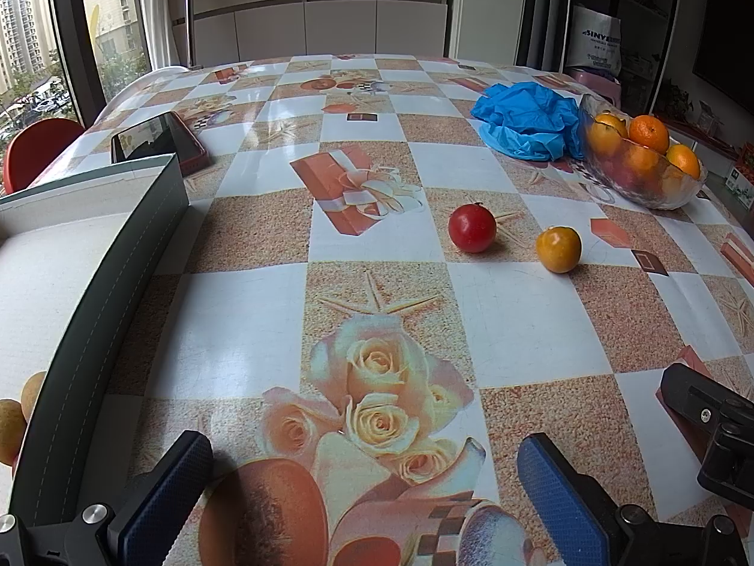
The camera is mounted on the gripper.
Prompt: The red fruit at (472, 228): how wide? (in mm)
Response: Approx. 22mm

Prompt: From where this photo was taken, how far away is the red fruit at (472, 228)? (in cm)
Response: Approx. 15.8cm

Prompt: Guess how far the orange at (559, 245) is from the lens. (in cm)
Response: Approx. 15.1cm

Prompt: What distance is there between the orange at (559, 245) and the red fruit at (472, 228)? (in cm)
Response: Approx. 4.2cm

